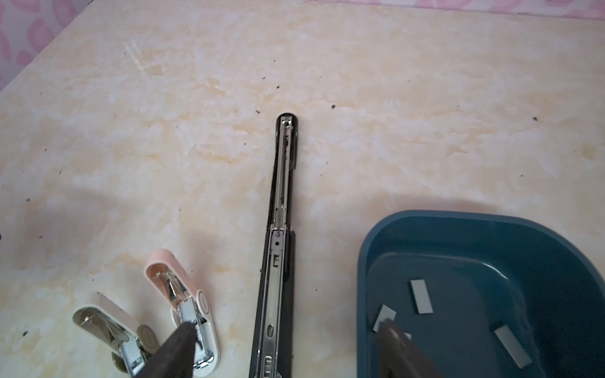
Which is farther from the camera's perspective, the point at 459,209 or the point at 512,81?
the point at 512,81

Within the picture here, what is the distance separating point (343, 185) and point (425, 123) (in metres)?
0.137

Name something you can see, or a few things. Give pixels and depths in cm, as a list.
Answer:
- dark blue tray [455,218]: 21.4 cm
- long black stapler [277,276]: 23.4 cm

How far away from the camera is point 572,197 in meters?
0.289

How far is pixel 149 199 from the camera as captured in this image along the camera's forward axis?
1.002 feet

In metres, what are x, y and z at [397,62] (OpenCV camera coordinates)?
(0.140, -0.178, 0.395)

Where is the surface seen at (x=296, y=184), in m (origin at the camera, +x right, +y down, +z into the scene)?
(-0.008, -0.005, 0.306)

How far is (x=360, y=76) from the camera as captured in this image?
38.4cm

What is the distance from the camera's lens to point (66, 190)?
1.033 ft

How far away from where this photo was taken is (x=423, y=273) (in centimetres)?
25.4

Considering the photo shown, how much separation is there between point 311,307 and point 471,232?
15.2 cm

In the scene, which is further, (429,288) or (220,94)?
(220,94)

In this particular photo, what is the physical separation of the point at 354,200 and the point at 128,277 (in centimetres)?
25.9

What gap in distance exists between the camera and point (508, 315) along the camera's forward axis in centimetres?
23.7

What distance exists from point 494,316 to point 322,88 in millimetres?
311

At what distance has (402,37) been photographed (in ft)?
1.376

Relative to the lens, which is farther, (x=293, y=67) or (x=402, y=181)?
(x=293, y=67)

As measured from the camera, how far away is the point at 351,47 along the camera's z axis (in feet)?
1.359
